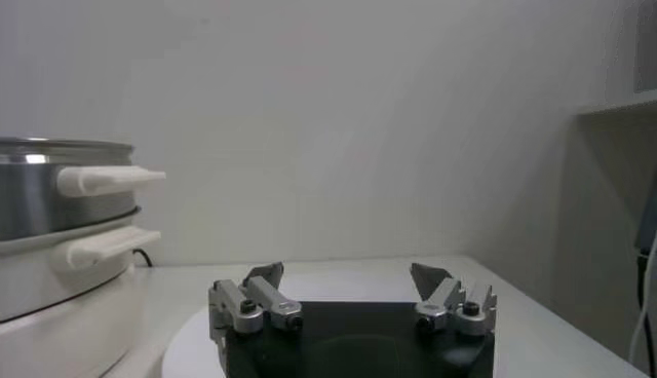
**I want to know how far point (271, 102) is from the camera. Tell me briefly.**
Point (271, 102) sits about 0.636 m away.

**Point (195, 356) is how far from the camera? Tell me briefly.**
Point (195, 356) sits about 0.315 m away.

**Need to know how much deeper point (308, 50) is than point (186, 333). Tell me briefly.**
0.286 m, approximately.

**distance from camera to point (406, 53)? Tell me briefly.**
Looks like 0.633 m.

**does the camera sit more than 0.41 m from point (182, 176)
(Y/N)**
Y

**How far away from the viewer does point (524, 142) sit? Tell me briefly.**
That's 0.658 m.

